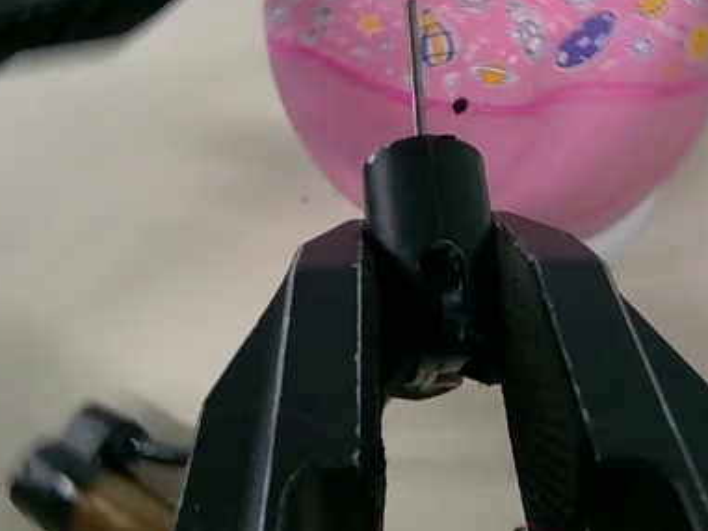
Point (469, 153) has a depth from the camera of 97 millimeters.
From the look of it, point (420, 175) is 92 millimeters from the camera.
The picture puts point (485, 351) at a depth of 88 millimeters.
